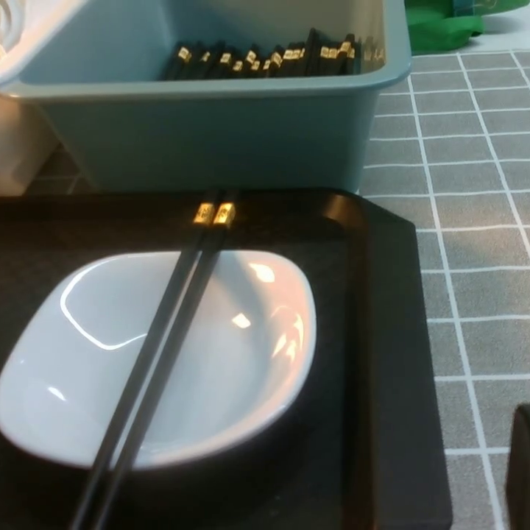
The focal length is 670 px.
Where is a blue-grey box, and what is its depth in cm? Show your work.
Location: (206, 140)
Edges: (5, 96), (377, 96)
Size in pixels = 377 - 5 = 372 px
Physical size ≈ 19.8 cm
Depth = focal length · physical size / size in pixels = 670 · 19.8 / 372 = 35.7 cm
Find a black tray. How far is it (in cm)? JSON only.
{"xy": [390, 332], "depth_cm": 29.1}
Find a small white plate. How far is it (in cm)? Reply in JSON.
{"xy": [243, 368], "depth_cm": 31.0}
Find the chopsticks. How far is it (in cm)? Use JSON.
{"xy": [169, 332], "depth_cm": 29.8}
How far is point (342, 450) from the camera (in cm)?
27.7
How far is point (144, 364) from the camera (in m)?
0.282
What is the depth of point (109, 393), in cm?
29.5
